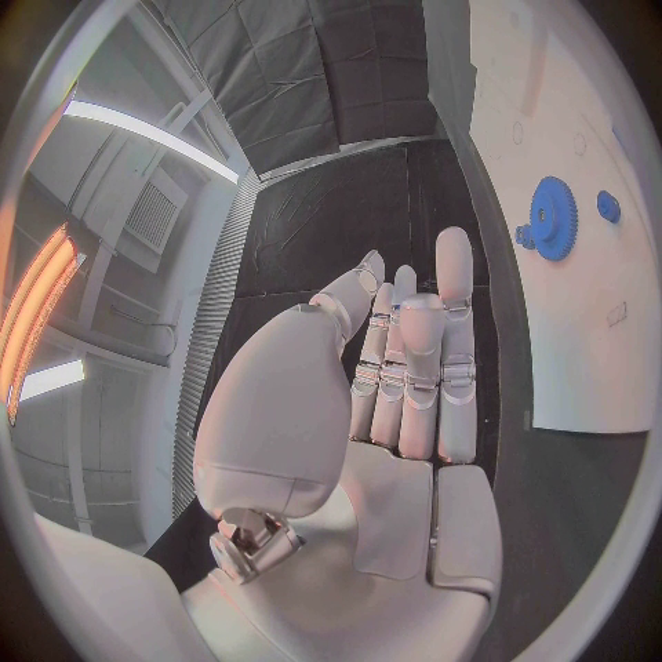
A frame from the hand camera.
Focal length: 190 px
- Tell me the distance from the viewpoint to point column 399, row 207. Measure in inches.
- Its depth is about 31.0 inches.
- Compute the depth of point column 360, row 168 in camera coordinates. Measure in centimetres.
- 93.7 centimetres from the camera.
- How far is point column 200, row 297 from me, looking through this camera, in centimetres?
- 126.1 centimetres, roughly.
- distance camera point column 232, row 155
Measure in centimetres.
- Looks like 196.3 centimetres.
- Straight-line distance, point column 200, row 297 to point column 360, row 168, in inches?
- They're about 54.2 inches apart.
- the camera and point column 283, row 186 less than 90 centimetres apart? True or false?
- False
